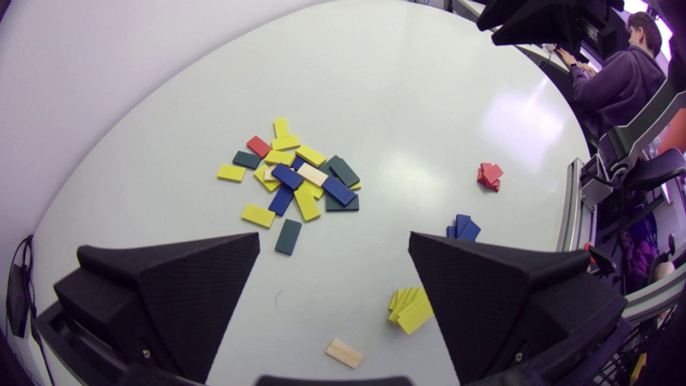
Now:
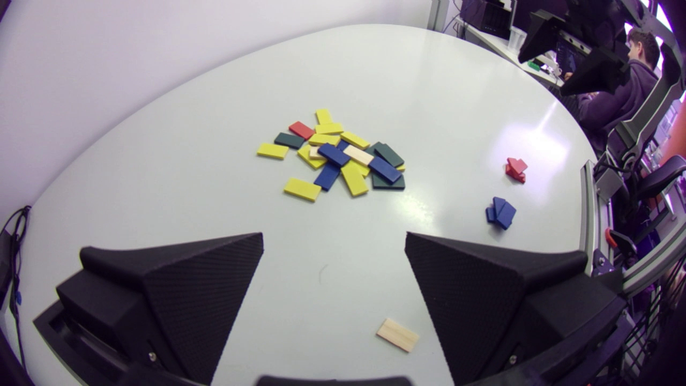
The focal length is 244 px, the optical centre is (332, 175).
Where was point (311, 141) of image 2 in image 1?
[267, 160]
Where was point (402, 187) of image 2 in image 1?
[356, 209]
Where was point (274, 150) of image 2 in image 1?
[232, 173]
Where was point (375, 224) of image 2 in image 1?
[327, 250]
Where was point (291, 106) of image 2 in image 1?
[254, 112]
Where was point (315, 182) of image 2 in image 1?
[269, 208]
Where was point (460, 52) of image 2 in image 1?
[444, 26]
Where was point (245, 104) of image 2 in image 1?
[207, 116]
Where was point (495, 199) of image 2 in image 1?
[458, 217]
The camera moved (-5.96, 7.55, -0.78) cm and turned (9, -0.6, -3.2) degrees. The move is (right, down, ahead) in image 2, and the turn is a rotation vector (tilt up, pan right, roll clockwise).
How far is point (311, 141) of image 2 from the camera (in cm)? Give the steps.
Match in image 1: (267, 160)
Lens distortion: small
With the camera's turn undone = (267, 160) rotated by (-9, 0.6, 3.2) degrees = (269, 195)
Shift in y = 195 − 141 = 54 px
Pixels from centre = 195 − 175 = 20 px
Depth = (focal length × move down − pixels from centre × move ahead) / shift = (244 × 7.55 − 20 × (-0.78)) / 54 = (1842.2 − (-15.6)) / 54 = 1857.8 / 54 = 34.4 cm
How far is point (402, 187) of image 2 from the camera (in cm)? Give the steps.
Match in image 1: (356, 209)
Lens distortion: small
With the camera's turn undone = (356, 209) rotated by (-9, 0.6, 3.2) degrees = (356, 251)
Shift in y = 251 − 187 = 64 px
Pixels from centre = 251 − 175 = 76 px
Depth = (focal length × move down − pixels from centre × move ahead) / shift = (244 × 7.55 − 76 × (-0.78)) / 64 = (1842.2 − (-59.28)) / 64 = 1901.48 / 64 = 29.7 cm
